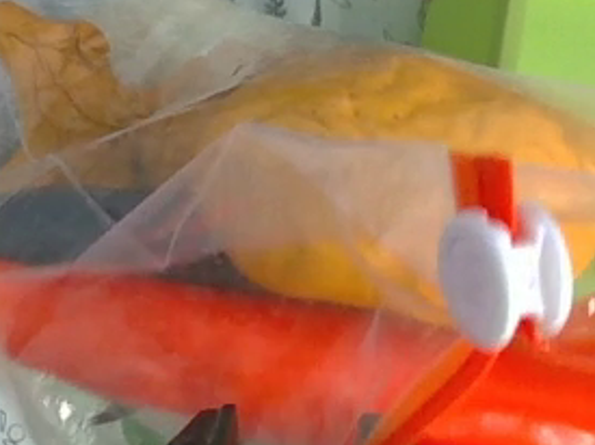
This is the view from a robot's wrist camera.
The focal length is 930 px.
Could you tell me how far apart the spot at column 565, row 57 and the spot at column 574, row 74 really are (cm)?
~1.0 cm.
Can you tell how far the spot at column 474, row 31 is from the camera (cm)?
~33.0 cm.
Depth check: which is nearer the camera, the spot at column 498, row 430 or the spot at column 565, row 57?
The spot at column 498, row 430.
I'm trying to figure out if the spot at column 466, row 52 or the spot at column 392, row 18 is closer to the camera. Which?
The spot at column 466, row 52.
